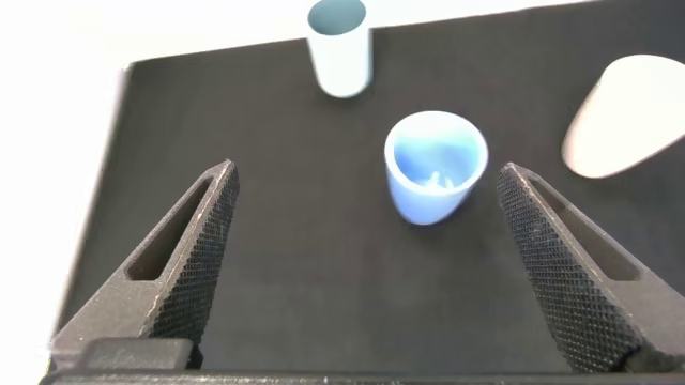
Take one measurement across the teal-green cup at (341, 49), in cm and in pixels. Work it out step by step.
Actual size ≈ 6.8 cm
Edges: (309, 49), (370, 49)
Size in the image = 370 - 309 = 61 px
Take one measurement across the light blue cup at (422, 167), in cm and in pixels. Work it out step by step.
Actual size ≈ 8.0 cm
Edges: (386, 173), (487, 159)
Size in the image = sqrt((487 - 386)^2 + (173 - 159)^2) = 102 px
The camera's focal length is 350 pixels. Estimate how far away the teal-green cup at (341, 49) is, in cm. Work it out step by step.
Distance = focal length * actual size / size in the image = 350 * 6.8 / 61 = 39.0 cm
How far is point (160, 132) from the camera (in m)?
0.467
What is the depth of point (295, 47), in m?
0.497
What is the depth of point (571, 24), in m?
0.444
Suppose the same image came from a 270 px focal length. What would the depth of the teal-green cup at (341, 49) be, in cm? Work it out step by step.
Distance = focal length * actual size / size in the image = 270 * 6.8 / 61 = 30.1 cm
